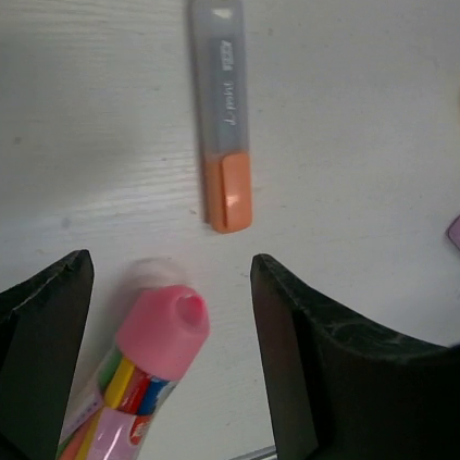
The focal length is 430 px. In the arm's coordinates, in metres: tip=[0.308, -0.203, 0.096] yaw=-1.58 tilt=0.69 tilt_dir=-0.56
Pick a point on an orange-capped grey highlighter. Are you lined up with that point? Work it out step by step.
Orange-capped grey highlighter: at (221, 112)
Spot straight below the gripper: (117, 205)
Gap right in the picture ≈ 0.049 m
Gap up in the picture ≈ 0.045 m
Picture right, in the arm's axes = (cos(yaw), sin(yaw)) = (cos(-1.58), sin(-1.58)) = (-0.009, -1.000)
Picture up, in the arm's axes = (-sin(yaw), cos(yaw)) = (1.000, -0.009)
Move = gap right · picture right + gap up · picture up = 0.049 · (-0.009, -1.000) + 0.045 · (1.000, -0.009) = (0.045, -0.049) m
Target = tip + move = (0.308, -0.203) + (0.045, -0.049) = (0.353, -0.252) m
Length of the move = √(0.045² + (-0.049)²) = 0.067 m
Lined up (within 0.02 m)? 0.067 ≥ 0.02, so no
